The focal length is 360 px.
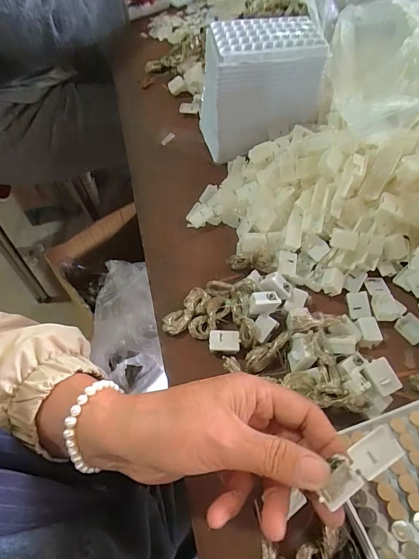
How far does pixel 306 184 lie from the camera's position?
1.342ft

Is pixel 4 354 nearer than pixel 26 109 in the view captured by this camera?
Yes

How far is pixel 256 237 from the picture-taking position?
0.379m

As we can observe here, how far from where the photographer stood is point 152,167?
18.77 inches

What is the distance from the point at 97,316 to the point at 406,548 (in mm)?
641

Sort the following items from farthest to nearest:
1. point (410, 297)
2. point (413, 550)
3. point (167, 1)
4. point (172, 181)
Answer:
point (167, 1)
point (172, 181)
point (410, 297)
point (413, 550)

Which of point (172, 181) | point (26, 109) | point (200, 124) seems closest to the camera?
point (172, 181)

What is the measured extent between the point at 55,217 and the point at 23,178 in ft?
2.154

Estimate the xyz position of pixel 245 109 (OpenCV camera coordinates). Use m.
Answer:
(0.044, -0.206, 0.439)

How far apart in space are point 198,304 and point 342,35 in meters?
0.392

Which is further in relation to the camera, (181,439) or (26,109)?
(26,109)

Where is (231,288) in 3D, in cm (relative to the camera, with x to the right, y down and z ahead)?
(2.1, 0.9, 35.1)

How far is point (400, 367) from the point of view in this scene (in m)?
0.330

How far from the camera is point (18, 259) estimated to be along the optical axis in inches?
40.22

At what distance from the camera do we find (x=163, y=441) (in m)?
0.209

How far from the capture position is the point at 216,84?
15.92 inches

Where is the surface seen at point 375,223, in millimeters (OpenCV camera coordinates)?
(172, -57, 374)

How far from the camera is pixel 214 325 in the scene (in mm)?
342

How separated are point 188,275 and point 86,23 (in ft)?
1.695

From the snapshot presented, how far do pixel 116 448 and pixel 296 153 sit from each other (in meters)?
0.332

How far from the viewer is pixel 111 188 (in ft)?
4.516

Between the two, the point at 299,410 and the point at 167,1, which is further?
the point at 167,1

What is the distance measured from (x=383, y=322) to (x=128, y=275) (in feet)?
1.834
